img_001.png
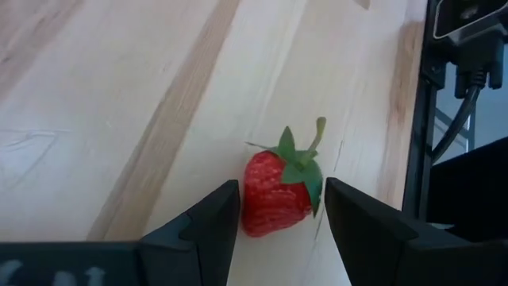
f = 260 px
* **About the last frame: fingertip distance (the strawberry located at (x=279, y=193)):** 1 cm
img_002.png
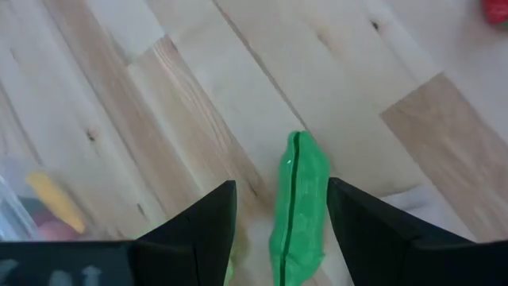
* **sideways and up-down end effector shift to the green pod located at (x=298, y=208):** Right: 1 cm, then down: 3 cm
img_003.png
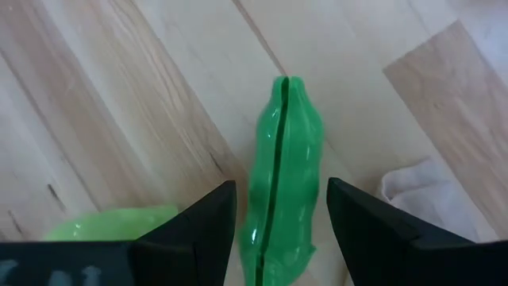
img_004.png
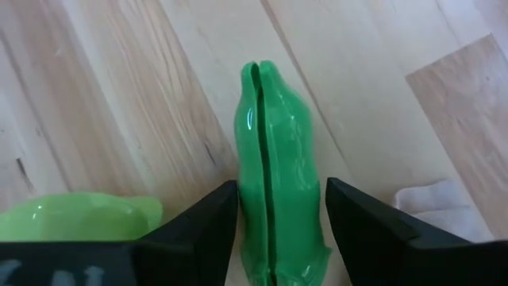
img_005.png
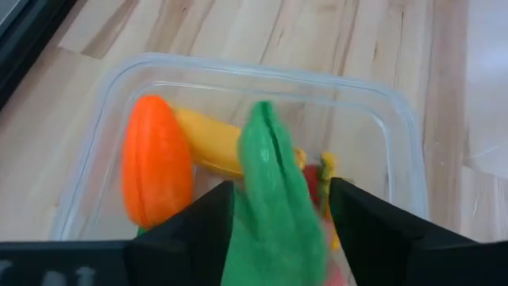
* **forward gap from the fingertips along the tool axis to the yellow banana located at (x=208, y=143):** 5 cm
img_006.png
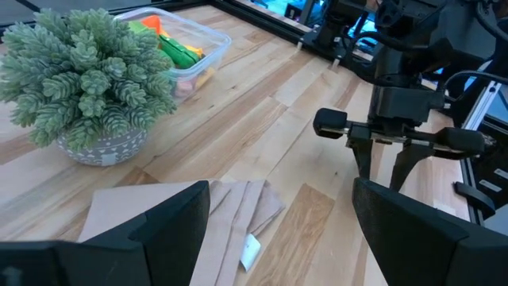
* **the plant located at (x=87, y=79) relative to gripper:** Left: 14 cm, then up: 4 cm, then forward: 11 cm
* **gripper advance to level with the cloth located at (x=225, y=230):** 10 cm
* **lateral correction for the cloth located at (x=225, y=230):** Left
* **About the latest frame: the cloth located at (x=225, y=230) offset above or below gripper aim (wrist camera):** Down: 10 cm
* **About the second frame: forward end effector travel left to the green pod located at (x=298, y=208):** 3 cm
